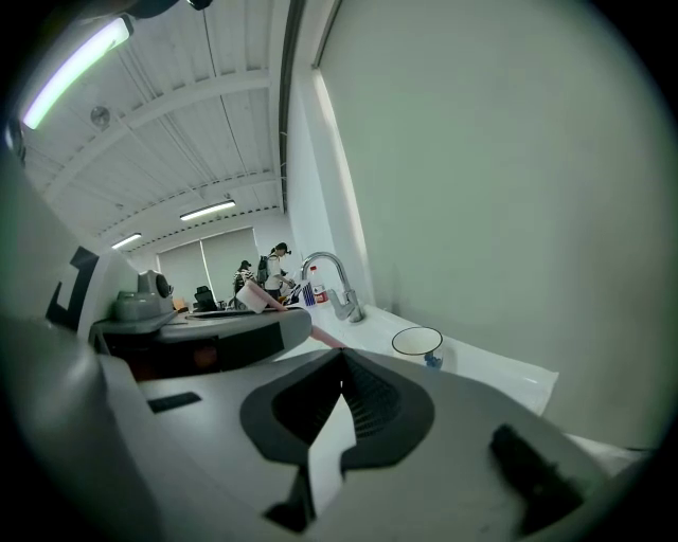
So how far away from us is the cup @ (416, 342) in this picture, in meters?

0.237

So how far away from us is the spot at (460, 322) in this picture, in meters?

0.389

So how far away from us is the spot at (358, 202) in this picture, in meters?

0.772

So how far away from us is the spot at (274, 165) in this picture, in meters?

2.265

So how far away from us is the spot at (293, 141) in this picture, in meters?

1.269

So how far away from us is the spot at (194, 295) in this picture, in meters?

3.159

